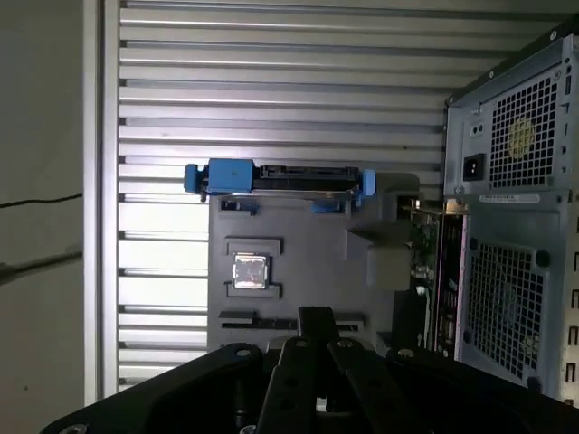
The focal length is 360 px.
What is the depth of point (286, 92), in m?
0.367
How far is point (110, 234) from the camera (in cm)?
37.1
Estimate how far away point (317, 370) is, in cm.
9.5
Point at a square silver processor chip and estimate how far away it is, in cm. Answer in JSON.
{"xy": [250, 267], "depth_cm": 35.7}
